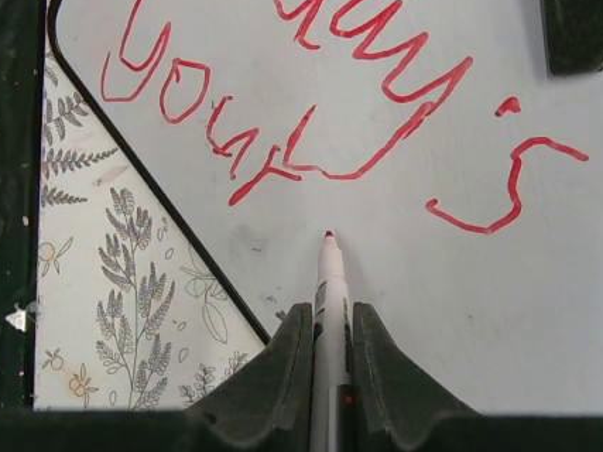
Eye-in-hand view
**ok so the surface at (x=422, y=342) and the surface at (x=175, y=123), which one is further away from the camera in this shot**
The surface at (x=175, y=123)

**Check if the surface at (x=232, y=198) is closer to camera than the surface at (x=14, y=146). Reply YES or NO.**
YES

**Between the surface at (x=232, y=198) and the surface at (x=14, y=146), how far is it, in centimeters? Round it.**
12 cm

